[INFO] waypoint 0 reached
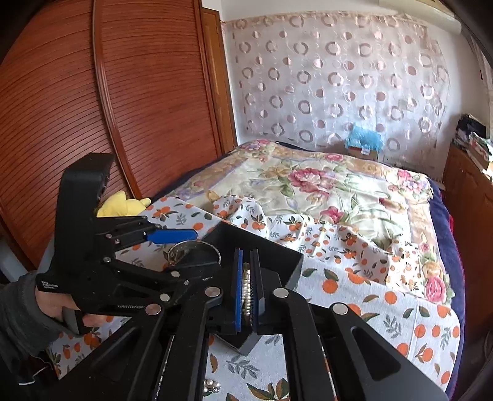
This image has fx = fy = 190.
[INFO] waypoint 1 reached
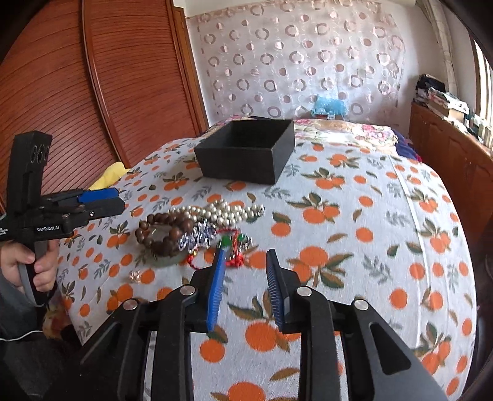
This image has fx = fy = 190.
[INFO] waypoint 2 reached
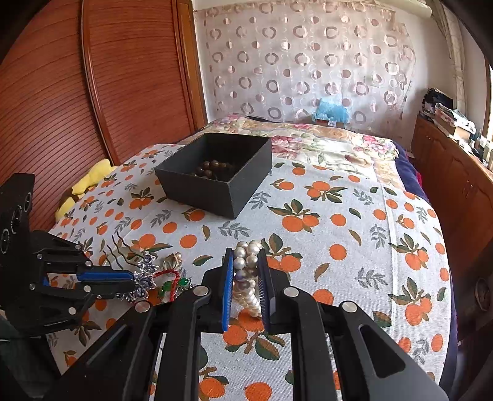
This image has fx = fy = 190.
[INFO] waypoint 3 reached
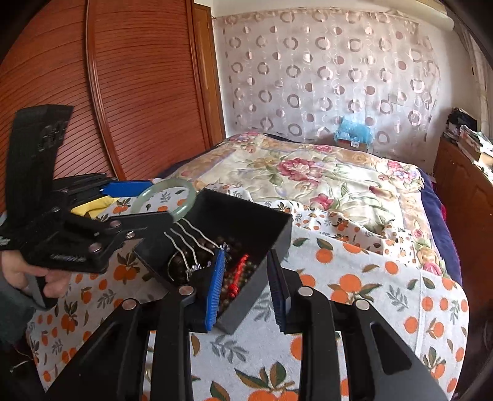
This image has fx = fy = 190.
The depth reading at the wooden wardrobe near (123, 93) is 66.3 cm.
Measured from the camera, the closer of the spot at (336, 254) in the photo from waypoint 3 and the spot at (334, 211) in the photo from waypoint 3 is the spot at (336, 254) in the photo from waypoint 3.
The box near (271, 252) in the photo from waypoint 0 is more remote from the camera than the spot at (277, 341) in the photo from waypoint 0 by 5.2 cm.
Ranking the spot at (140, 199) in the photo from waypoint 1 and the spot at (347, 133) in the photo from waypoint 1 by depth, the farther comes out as the spot at (347, 133) in the photo from waypoint 1.
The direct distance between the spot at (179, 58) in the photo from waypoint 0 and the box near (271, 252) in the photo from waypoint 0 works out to 118.1 cm.
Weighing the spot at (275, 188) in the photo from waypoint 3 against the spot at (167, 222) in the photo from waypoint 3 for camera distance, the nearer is the spot at (167, 222) in the photo from waypoint 3.
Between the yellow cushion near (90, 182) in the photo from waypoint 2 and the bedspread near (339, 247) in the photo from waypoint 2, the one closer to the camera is the bedspread.
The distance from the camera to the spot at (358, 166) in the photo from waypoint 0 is 103.3 cm.
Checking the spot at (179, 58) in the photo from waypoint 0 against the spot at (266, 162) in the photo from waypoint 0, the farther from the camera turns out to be the spot at (266, 162) in the photo from waypoint 0.
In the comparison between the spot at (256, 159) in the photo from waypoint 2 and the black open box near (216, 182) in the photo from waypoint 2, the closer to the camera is the black open box near (216, 182) in the photo from waypoint 2.
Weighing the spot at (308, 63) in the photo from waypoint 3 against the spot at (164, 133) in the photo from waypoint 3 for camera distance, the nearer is the spot at (164, 133) in the photo from waypoint 3.
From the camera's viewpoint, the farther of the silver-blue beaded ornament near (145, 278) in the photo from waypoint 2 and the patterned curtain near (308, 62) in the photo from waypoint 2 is the patterned curtain.
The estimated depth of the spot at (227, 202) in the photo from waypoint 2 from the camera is 21.6 cm.
